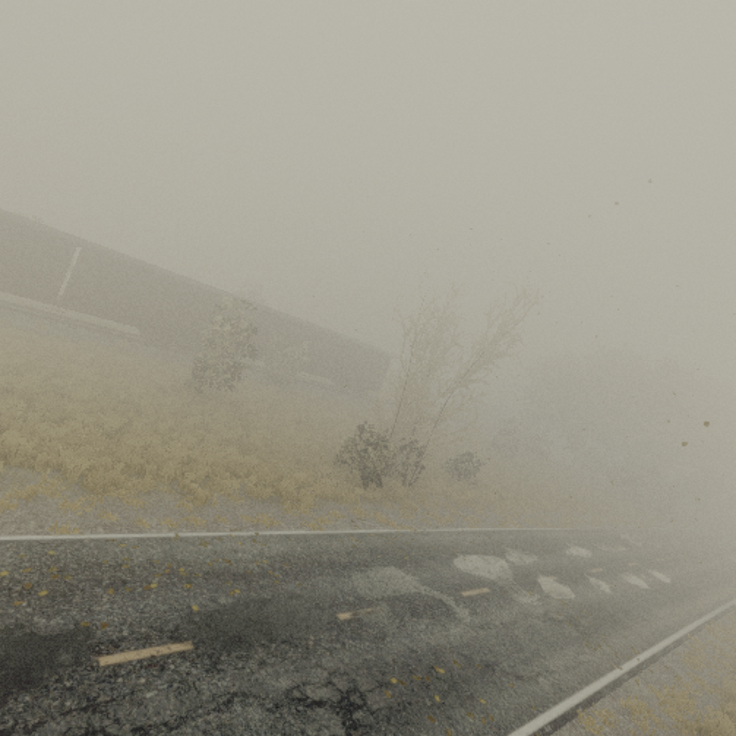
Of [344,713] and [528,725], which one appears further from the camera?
[528,725]

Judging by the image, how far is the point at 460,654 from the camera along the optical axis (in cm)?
1176

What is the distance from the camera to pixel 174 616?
9245 millimetres

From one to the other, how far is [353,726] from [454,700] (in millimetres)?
2702

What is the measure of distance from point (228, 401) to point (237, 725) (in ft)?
65.9

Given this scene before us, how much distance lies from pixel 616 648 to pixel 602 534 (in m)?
16.0

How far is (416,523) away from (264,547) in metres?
8.56

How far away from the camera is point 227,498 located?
15416mm

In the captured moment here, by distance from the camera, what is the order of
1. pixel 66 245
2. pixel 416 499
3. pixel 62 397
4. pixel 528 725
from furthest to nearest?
pixel 66 245, pixel 416 499, pixel 62 397, pixel 528 725

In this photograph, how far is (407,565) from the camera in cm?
1520

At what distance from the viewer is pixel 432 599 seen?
45.0 feet

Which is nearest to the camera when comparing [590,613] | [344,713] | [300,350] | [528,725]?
[344,713]

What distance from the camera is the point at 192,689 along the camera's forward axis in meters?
7.92

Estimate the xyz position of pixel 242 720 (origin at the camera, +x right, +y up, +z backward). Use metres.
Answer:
(-1.96, -5.45, -7.78)

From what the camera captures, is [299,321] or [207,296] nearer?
[207,296]

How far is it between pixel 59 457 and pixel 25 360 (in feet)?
26.5

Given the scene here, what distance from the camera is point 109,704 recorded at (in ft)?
23.4

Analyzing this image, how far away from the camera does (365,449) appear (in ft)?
69.0

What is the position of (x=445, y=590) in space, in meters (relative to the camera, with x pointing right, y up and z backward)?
(2.31, -6.56, -14.55)

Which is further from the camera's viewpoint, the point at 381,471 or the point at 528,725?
the point at 381,471

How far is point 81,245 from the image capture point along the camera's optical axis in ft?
83.0
